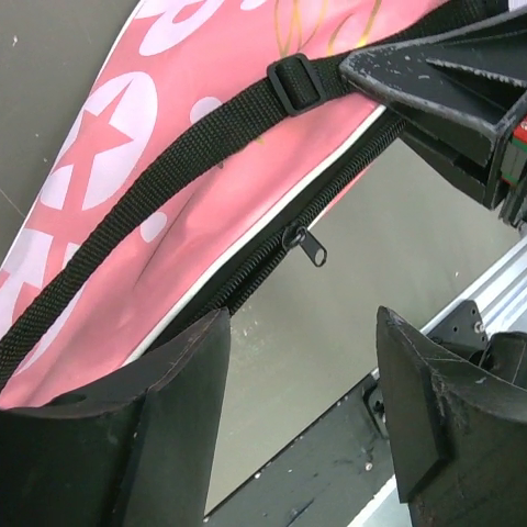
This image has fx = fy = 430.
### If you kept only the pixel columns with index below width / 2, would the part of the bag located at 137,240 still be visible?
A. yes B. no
A

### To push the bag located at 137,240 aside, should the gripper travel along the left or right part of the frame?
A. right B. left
B

